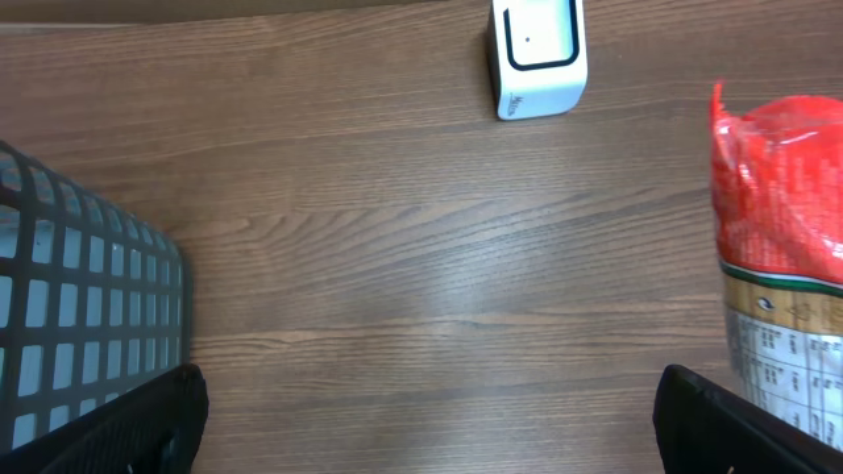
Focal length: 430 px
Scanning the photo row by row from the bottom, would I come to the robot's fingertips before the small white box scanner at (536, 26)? yes
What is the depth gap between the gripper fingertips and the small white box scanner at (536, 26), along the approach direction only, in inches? 15.9in
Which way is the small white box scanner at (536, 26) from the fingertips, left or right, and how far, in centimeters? 11.1cm right
